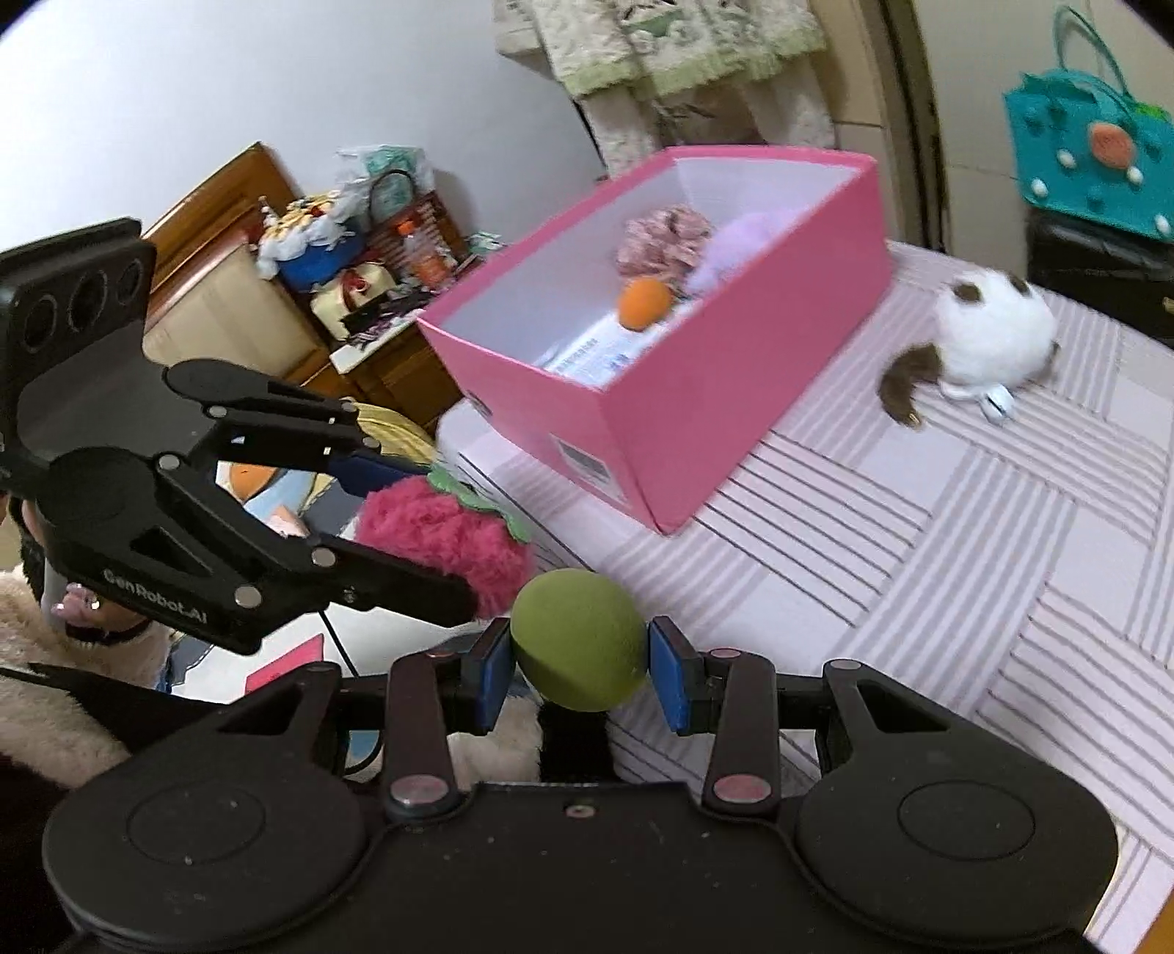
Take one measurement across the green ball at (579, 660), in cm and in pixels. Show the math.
Physical size ≈ 3.7 cm
Edges: (579, 569), (579, 710)
Apparent size = 710 - 569 = 141 px
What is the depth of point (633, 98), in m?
0.78
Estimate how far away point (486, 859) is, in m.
0.05
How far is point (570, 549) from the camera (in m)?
0.32
